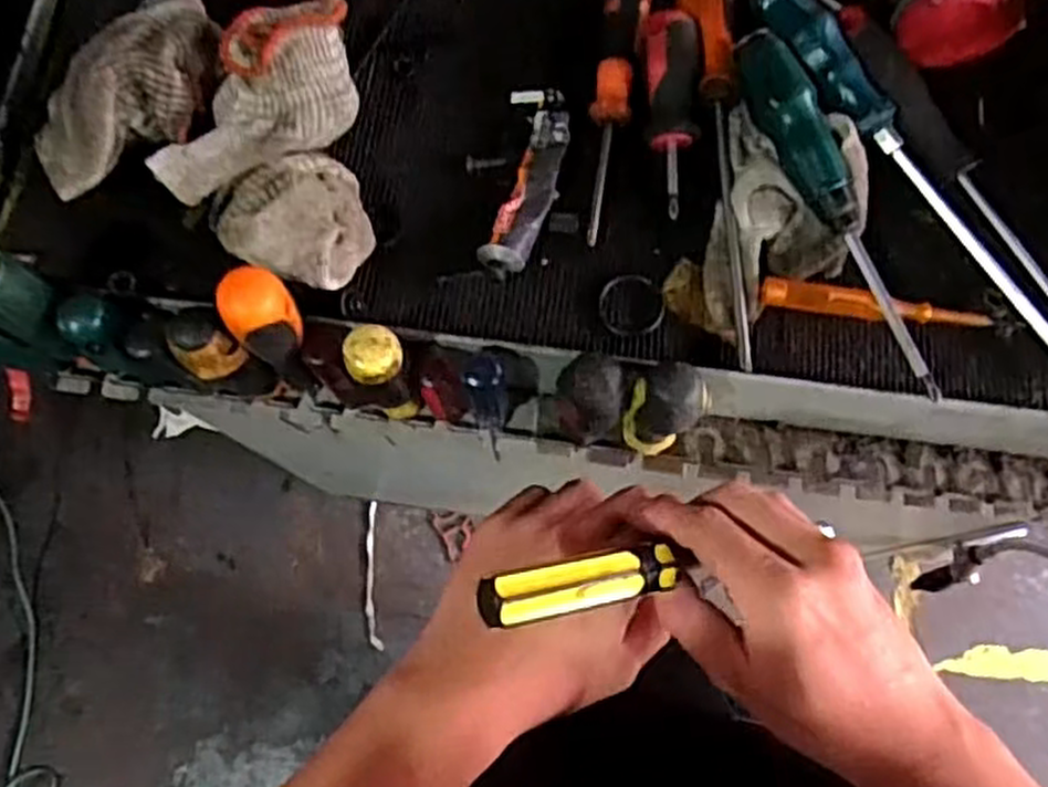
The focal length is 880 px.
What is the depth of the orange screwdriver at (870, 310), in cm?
43.9
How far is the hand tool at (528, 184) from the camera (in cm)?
45.7
